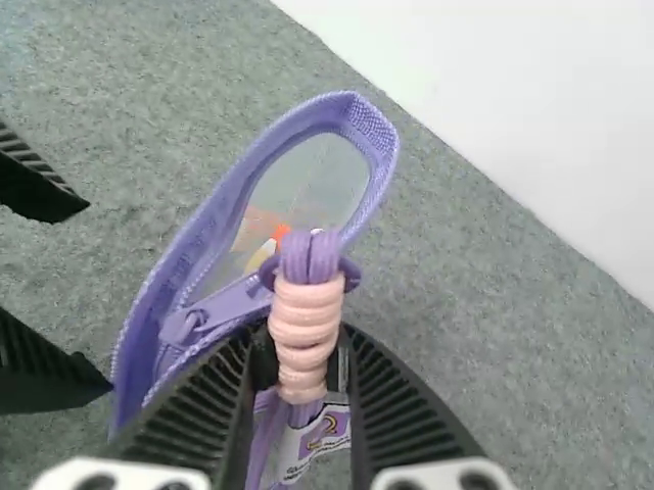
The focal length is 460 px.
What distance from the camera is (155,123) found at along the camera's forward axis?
0.40 m

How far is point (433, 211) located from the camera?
0.46 meters

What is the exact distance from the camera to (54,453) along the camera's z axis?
0.26m

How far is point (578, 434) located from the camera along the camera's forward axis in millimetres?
374

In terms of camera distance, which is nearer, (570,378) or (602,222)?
(570,378)

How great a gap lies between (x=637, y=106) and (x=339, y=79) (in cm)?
29.1

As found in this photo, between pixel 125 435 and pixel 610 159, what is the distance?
47.8 cm

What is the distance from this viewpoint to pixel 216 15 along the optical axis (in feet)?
1.66

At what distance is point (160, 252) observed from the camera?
13.43 inches

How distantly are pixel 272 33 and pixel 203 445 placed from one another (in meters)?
0.52

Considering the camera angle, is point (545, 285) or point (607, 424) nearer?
point (607, 424)

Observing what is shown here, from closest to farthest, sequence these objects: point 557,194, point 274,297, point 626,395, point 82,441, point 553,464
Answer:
point 274,297 → point 82,441 → point 553,464 → point 626,395 → point 557,194

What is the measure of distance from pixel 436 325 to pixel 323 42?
359mm

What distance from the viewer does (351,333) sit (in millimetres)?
126

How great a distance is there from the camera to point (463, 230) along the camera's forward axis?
45.5 centimetres

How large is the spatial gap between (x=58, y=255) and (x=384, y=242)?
0.831 feet

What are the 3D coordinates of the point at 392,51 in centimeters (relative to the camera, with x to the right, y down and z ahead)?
(6.1, -21.1, 50.3)

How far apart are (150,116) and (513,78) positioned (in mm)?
340

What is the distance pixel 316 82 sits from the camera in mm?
502

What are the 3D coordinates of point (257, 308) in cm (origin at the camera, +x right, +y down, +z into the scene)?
(-2.3, 1.8, 13.3)

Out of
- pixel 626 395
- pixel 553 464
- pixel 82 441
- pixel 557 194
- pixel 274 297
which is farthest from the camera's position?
pixel 557 194

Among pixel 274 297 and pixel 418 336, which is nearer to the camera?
pixel 274 297

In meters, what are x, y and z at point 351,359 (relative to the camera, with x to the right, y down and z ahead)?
(0.003, 0.028, 0.113)
